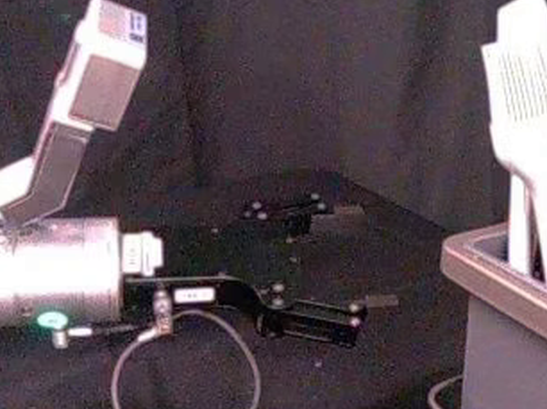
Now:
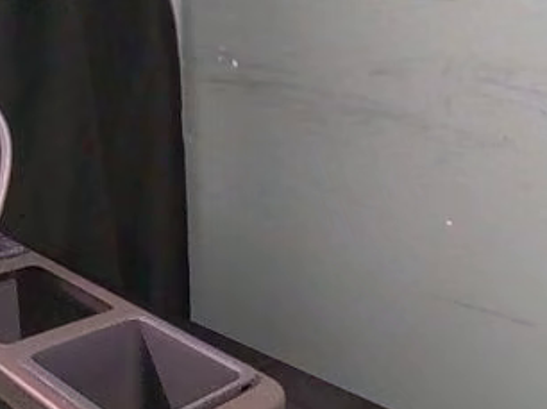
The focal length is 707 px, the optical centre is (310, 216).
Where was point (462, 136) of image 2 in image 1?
out of view
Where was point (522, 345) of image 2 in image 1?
out of view
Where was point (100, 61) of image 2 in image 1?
hidden
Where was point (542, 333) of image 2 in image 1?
out of view
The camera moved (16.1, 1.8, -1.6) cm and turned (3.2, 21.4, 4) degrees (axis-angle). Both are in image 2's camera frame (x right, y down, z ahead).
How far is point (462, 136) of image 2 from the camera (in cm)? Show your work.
Match in image 1: out of view, so can't triangulate
Depth by eye ≈ 74.7 cm
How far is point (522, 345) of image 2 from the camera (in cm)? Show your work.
Match in image 1: out of view, so can't triangulate
Depth by eye ≈ 76.4 cm
